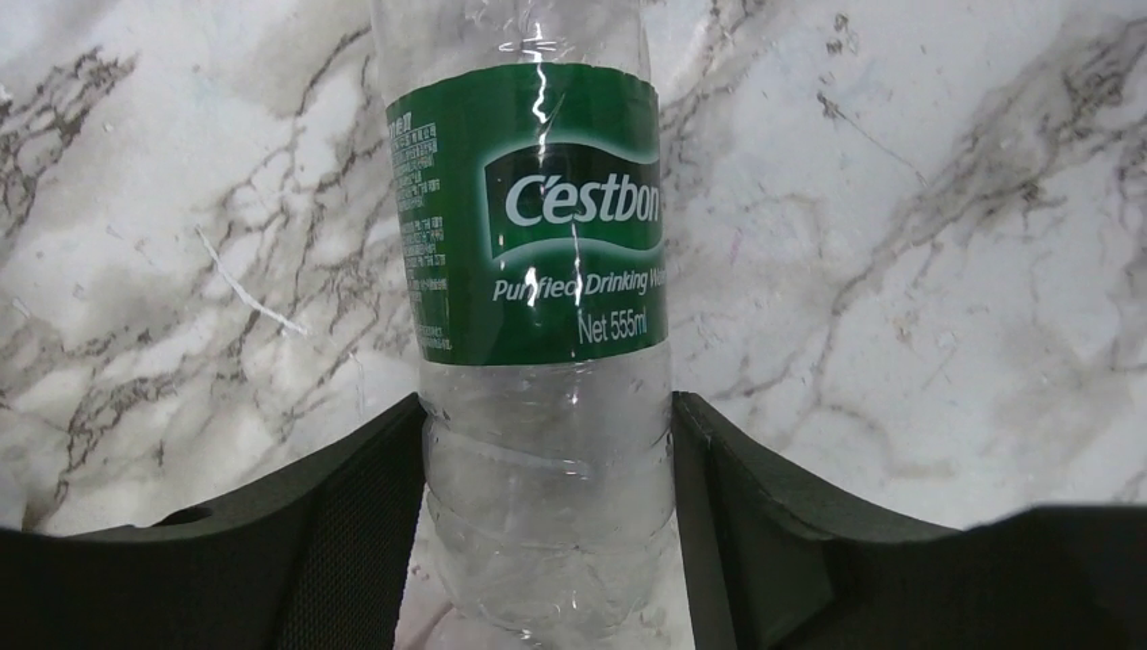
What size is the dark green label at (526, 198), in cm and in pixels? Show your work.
Physical size: about 5.4 cm
Opposite edges: (520, 65), (534, 363)
Size in pixels = sqrt((534 - 520)^2 + (363 - 65)^2) = 298 px
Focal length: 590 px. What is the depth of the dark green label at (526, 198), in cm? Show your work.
Distance = focal length * physical size / size in pixels = 590 * 5.4 / 298 = 10.7 cm
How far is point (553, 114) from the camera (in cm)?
10.6
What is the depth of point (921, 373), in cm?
18.9
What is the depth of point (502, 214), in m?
0.11
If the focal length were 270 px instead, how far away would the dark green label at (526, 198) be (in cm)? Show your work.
Distance = focal length * physical size / size in pixels = 270 * 5.4 / 298 = 4.9 cm
